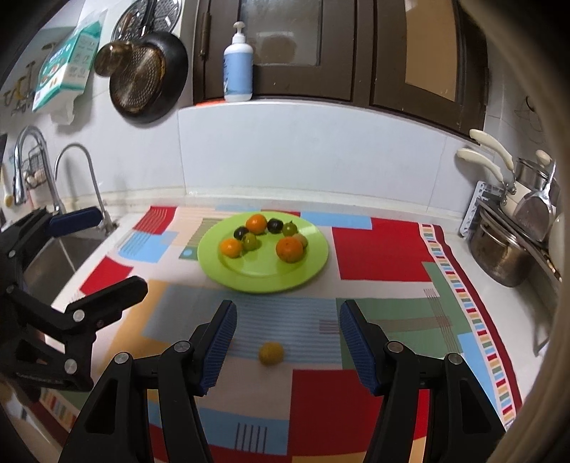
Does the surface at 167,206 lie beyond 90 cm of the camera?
no
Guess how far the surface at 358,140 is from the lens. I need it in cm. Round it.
39 cm.
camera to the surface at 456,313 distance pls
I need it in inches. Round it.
Estimated at 10 in.
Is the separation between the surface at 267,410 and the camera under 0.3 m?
yes
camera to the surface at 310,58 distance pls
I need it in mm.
Looks like 352 mm.
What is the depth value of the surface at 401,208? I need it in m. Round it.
The camera is 0.45 m from the surface at 401,208.
